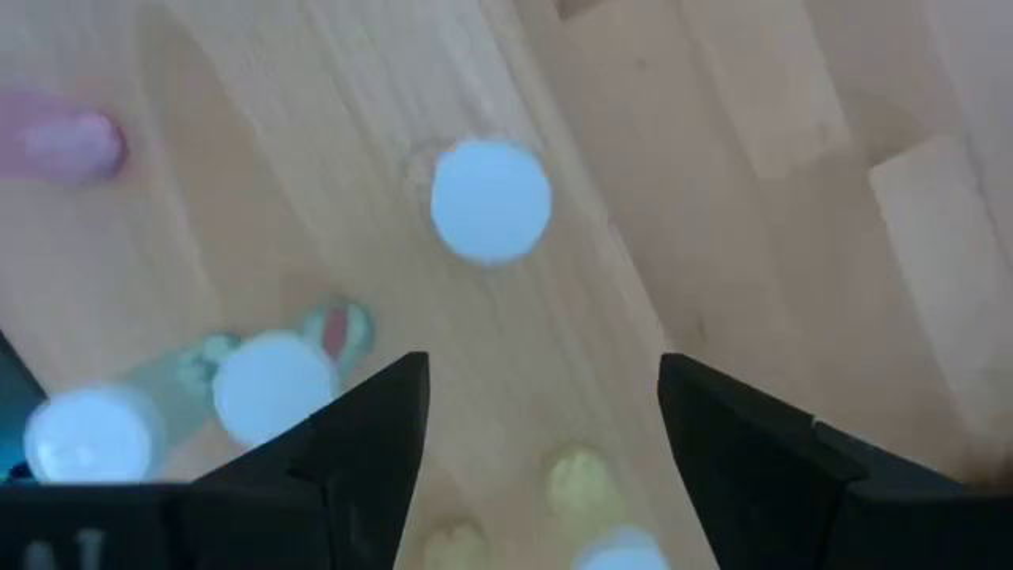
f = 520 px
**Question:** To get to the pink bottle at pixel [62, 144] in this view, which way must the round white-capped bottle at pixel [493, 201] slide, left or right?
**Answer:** left

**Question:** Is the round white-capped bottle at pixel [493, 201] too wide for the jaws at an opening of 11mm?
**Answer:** Yes.

